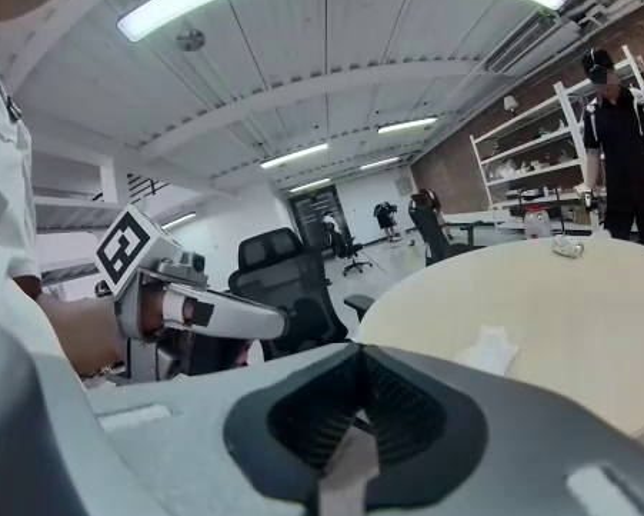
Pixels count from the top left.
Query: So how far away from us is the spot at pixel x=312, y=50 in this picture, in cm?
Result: Approximately 150.7cm.
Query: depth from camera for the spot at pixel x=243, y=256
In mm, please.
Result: Approximately 1037mm.
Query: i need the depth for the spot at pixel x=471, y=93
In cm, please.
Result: Approximately 256.1cm.
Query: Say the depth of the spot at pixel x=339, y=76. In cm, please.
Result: Approximately 190.1cm.
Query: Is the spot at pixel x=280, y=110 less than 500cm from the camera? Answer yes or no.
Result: Yes.
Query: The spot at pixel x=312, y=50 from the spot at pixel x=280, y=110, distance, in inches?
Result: Approximately 39.5in.
